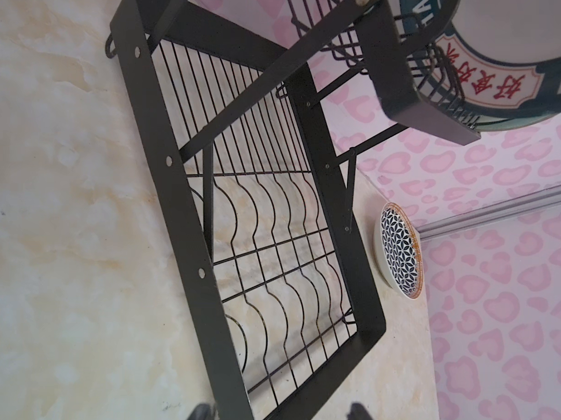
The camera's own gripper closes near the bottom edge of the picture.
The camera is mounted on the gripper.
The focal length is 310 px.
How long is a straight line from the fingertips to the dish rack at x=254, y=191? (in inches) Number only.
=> 13.0
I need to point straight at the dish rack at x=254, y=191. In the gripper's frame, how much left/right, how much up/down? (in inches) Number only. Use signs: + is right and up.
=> (-1.3, -1.4)
